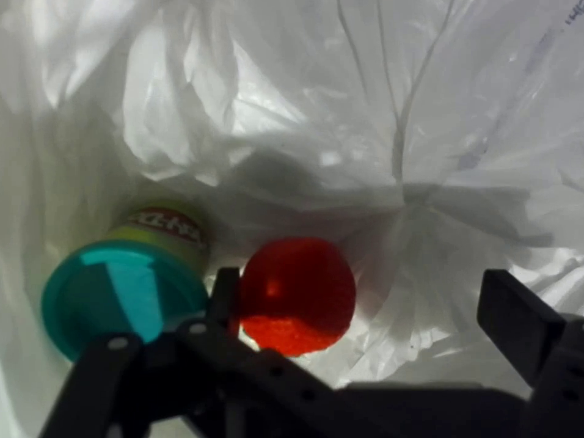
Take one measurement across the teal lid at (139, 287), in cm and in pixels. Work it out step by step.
Actual size ≈ 5.0 cm
Opposite edges: (42, 311), (195, 274)
Apparent size = √((195 − 42)² + (311 − 274)²) = 157 px
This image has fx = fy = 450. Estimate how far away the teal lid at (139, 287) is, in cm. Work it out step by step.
Distance from the camera = focal length × actual size ÷ apparent size = 450 × 5.0 ÷ 157 = 14.3 cm
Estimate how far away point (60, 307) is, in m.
0.142
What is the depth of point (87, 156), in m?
0.163
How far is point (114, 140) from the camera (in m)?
0.161
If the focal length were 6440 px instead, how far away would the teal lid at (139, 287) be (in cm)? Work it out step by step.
Distance from the camera = focal length × actual size ÷ apparent size = 6440 × 5.0 ÷ 157 = 205.1 cm
